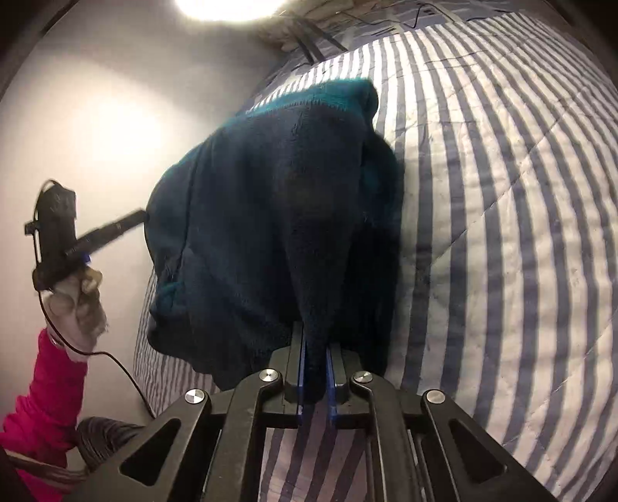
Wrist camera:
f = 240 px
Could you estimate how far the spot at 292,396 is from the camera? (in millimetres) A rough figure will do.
approx. 69 mm
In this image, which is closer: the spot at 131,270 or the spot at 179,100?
the spot at 131,270
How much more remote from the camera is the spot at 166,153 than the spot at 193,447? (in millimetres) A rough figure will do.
approx. 531 mm
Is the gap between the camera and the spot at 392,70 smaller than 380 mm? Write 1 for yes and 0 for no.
1
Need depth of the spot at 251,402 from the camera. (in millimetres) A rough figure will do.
approx. 61 mm
